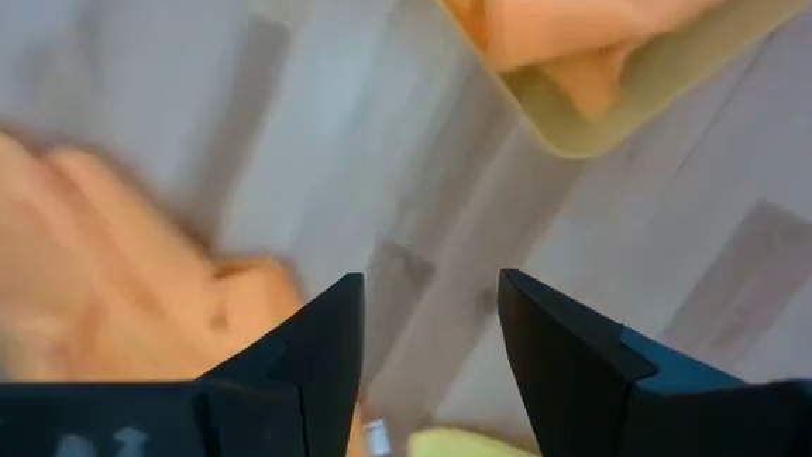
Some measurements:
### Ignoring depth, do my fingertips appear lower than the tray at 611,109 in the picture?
Yes.

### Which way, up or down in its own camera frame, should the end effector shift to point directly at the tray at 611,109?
Up.

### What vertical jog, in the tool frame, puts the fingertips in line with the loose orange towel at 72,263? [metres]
0.070 m down.

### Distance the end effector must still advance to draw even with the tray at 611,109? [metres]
0.148 m.

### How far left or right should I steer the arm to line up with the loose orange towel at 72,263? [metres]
0.206 m left.

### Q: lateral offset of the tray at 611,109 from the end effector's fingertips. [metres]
0.107 m right.

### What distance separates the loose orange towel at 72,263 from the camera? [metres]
0.281 m.

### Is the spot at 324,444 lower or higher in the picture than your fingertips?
Lower.

